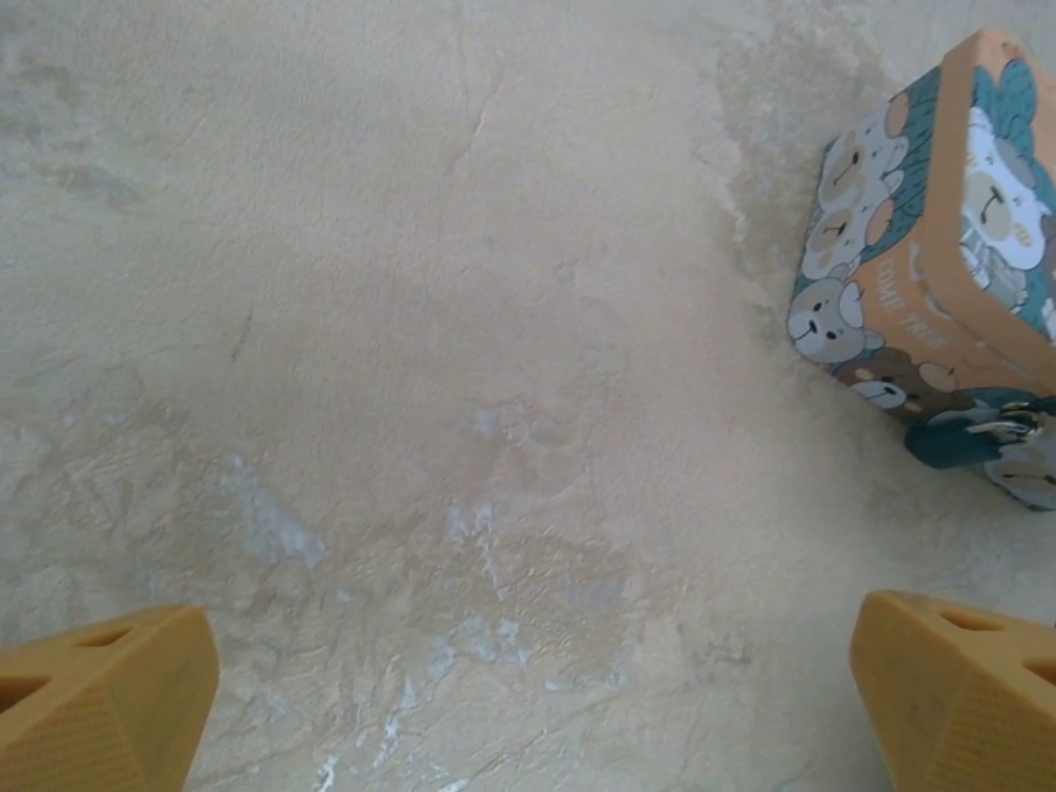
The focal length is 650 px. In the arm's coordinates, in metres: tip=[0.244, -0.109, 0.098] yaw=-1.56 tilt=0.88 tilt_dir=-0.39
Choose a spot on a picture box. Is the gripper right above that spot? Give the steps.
Picture box: at (924, 248)
Going straight down, the gripper lands at: (390, 625)
Error right in the picture ≈ 0.152 m
Error up in the picture ≈ 0.116 m
Picture right, in the arm's axes = (cos(yaw), sin(yaw)) = (cos(-1.56), sin(-1.56)) = (0.011, -1.000)
Picture up, in the arm's axes = (-sin(yaw), cos(yaw)) = (1.000, 0.011)
Move = error right · picture right + error up · picture up = 0.152 · (0.011, -1.000) + 0.116 · (1.000, 0.011) = (0.118, -0.151) m
Target = tip + move = (0.244, -0.109) + (0.118, -0.151) = (0.362, -0.260) m
Distance to move = √(0.118² + (-0.151)²) = 0.192 m
Lined up (within 0.02 m)? 0.192 ≥ 0.02, so no
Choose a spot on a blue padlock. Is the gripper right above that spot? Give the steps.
Blue padlock: at (977, 433)
Going straight down, the gripper lands at: (390, 625)
Error right in the picture ≈ 0.220 m
Error up in the picture ≈ 0.071 m
Picture right, in the arm's axes = (cos(yaw), sin(yaw)) = (cos(-1.56), sin(-1.56)) = (0.011, -1.000)
Picture up, in the arm's axes = (-sin(yaw), cos(yaw)) = (1.000, 0.011)
Move = error right · picture right + error up · picture up = 0.220 · (0.011, -1.000) + 0.071 · (1.000, 0.011) = (0.073, -0.219) m
Target = tip + move = (0.244, -0.109) + (0.073, -0.219) = (0.317, -0.328) m
Distance to move = √(0.073² + (-0.219)²) = 0.231 m
Lined up (within 0.02 m)? 0.231 ≥ 0.02, so no
